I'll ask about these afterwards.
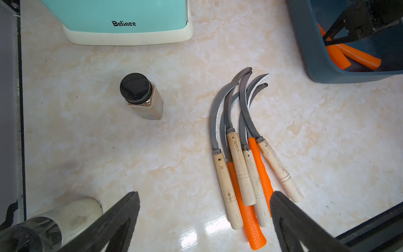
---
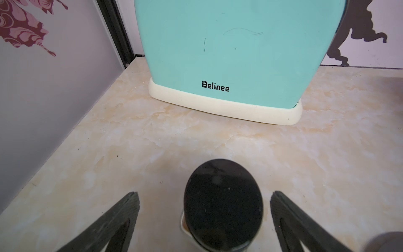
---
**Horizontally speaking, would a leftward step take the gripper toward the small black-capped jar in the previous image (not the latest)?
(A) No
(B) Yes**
B

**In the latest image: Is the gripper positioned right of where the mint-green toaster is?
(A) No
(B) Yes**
A

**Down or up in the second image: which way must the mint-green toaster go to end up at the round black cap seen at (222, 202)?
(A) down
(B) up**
A

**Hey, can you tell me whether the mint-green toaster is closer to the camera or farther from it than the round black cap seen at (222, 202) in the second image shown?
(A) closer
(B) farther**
B

